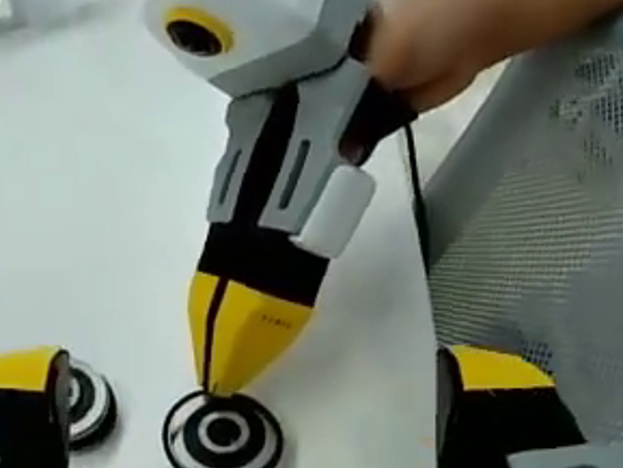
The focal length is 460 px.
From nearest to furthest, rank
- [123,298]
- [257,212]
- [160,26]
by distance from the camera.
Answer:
[160,26], [257,212], [123,298]

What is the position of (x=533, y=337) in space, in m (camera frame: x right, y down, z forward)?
(0.109, 0.055, 0.203)

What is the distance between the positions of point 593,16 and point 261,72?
0.195 metres

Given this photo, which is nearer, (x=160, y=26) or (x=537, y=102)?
(x=160, y=26)

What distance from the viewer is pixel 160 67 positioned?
50.4 centimetres

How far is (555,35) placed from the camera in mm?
209

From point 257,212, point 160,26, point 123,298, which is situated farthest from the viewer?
point 123,298

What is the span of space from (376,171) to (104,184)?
209 mm

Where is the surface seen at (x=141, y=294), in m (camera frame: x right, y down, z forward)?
(-0.091, 0.035, 0.236)

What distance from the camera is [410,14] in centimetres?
17.6

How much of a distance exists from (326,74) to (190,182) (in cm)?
18.9

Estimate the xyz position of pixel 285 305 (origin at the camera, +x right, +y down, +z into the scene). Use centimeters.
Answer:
(-0.9, 2.5, 15.9)

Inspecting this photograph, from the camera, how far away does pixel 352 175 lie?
15.2 centimetres

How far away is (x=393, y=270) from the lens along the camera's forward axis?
0.886ft

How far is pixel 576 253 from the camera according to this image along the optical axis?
198 mm

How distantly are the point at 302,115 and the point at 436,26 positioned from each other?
0.075 metres

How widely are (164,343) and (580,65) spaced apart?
27.8 cm

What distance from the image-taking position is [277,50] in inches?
5.94

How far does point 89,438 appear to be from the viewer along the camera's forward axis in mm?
158

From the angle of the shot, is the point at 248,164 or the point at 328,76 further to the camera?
the point at 248,164

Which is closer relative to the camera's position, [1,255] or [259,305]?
[259,305]

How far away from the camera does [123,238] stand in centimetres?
27.0

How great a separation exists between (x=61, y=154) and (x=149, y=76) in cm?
18.9
